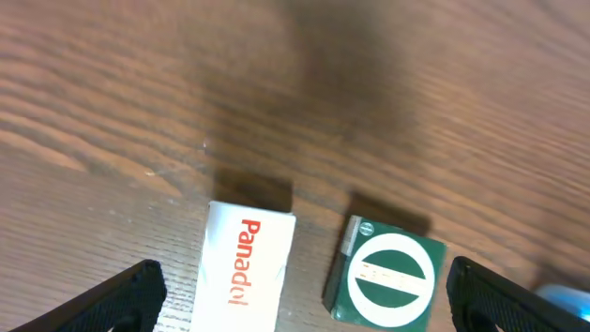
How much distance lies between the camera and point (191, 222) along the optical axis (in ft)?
0.647

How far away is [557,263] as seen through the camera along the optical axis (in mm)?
232

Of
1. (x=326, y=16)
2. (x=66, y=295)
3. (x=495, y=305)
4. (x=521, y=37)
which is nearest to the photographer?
(x=495, y=305)

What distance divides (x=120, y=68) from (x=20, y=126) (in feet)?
0.225

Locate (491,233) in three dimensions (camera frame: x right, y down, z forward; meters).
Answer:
(0.148, 0.051, 0.226)

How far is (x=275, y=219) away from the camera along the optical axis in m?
0.176

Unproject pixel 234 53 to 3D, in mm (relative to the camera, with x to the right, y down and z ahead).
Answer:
(-41, -77, 210)

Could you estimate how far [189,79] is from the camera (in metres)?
0.204

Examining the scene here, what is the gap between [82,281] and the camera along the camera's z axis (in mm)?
186

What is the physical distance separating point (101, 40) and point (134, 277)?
18.2 centimetres

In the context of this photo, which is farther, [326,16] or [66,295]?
[326,16]

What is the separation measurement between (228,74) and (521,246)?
0.827ft

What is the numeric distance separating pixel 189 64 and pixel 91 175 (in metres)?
0.095

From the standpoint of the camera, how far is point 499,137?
0.234 m

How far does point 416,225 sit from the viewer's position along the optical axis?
0.218 meters

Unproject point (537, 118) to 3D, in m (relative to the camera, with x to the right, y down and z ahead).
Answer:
(0.195, -0.038, 0.240)

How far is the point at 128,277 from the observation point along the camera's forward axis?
0.078m

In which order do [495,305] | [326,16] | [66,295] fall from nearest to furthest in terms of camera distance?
[495,305] → [66,295] → [326,16]

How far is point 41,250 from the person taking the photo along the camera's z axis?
0.184 m

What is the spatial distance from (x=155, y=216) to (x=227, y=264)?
0.062 metres

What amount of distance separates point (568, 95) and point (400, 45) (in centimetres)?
15.0

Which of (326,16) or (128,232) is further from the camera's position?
(326,16)

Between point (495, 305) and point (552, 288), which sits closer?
point (495, 305)
